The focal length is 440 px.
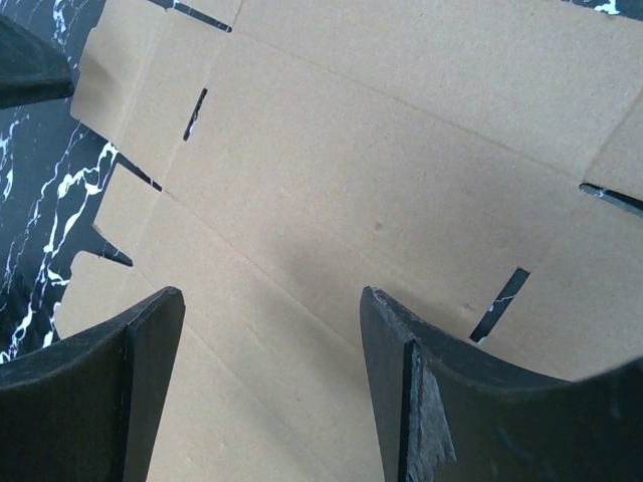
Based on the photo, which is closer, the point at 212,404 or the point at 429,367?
the point at 429,367

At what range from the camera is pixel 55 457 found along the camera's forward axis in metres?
0.07

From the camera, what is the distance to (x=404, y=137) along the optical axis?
6.77 inches

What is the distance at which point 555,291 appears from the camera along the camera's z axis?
5.66 inches

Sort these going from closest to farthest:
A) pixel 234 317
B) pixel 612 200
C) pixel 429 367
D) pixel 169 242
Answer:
pixel 429 367 < pixel 612 200 < pixel 234 317 < pixel 169 242

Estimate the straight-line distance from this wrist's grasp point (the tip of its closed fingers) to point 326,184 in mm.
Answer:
62

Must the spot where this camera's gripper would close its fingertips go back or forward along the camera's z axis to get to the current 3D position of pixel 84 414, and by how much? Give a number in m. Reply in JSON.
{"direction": "back", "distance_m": 0.074}

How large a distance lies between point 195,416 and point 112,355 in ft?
0.49

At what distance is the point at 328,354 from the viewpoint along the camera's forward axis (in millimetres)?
183

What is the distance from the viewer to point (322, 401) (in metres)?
0.18

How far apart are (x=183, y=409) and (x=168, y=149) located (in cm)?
14.3

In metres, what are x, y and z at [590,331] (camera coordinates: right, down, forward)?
(0.082, 0.028, 0.138)

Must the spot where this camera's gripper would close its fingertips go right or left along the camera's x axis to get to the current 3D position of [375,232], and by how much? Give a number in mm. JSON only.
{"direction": "right", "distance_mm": 39}

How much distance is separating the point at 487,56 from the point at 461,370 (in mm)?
125

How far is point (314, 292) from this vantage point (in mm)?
188

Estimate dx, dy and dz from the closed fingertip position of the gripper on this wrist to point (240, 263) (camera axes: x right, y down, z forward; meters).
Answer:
(-0.021, -0.008, 0.061)

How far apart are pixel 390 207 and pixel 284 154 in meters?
0.06

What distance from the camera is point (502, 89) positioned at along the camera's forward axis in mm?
155

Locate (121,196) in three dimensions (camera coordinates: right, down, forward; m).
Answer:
(-0.124, -0.028, 0.260)

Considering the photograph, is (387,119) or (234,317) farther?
(234,317)

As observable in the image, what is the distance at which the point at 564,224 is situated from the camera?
144mm

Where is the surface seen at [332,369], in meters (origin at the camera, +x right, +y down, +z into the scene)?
(0.004, 0.053, 0.182)

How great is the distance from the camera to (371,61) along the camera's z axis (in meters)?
0.18

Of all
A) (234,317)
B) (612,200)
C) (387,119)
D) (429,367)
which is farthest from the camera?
(234,317)

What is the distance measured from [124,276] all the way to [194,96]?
4.48 inches
